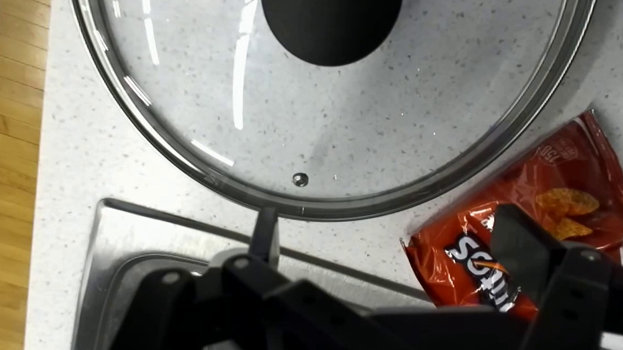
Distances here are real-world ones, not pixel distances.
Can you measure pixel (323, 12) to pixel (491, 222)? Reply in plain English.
Pixel (491, 222) lies at a distance from pixel (323, 12) of about 16.8 cm.

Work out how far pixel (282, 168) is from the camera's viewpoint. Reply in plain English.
Measured from the camera, pixel (282, 168) is 26.8 cm away.

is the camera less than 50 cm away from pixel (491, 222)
yes

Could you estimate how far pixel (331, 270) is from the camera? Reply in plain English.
Pixel (331, 270) appears at a camera distance of 30.4 cm.

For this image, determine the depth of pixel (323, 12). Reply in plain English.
Relative to the camera, pixel (323, 12) sits at a depth of 16.5 cm.

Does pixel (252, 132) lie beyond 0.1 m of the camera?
yes

